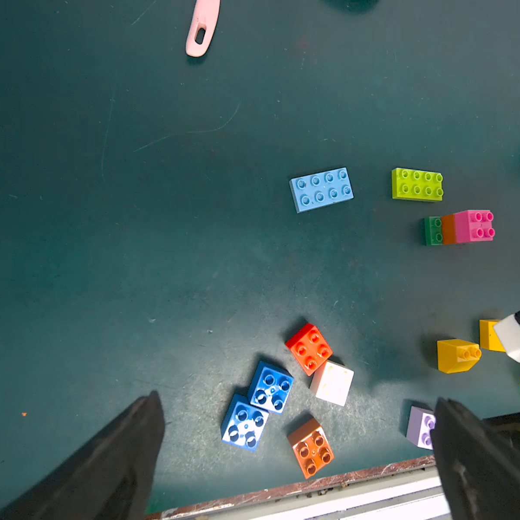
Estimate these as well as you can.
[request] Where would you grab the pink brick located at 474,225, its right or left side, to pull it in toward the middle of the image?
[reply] left
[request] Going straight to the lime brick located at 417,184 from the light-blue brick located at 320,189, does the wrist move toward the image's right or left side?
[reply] right
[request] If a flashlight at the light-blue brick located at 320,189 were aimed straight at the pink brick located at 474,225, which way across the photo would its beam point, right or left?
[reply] right
